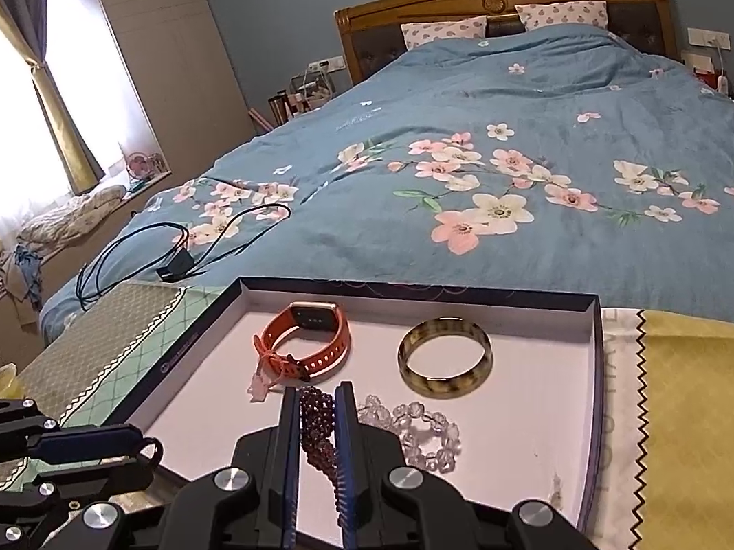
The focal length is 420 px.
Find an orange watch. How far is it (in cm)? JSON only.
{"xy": [313, 317], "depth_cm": 32.6}
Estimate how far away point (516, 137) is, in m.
0.741
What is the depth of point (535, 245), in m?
0.447
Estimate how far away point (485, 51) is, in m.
1.476
